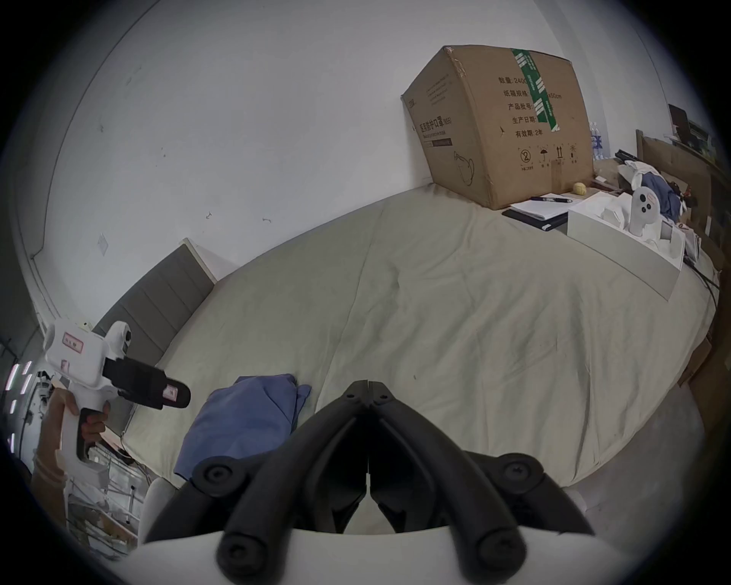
Need depth of pixel [549, 220] from the camera. In cm, please.
38
Range to pixel [281, 219] in cm?
112
how far away is pixel [549, 348] from the camera in this shot
In cm, please.
20
From where the camera sits, does pixel [229, 371] lie nearer than pixel [450, 388]? Write 1 for yes and 0 for no.
0
Tell me: pixel [297, 387] or pixel [488, 385], which is nearer the camera?
pixel [488, 385]
Give an estimate of the distance between pixel [450, 388] and pixel [488, 385]. In cm, please.
5
Length of the straight line joining pixel [549, 348] and pixel [297, 387] in cm?
36
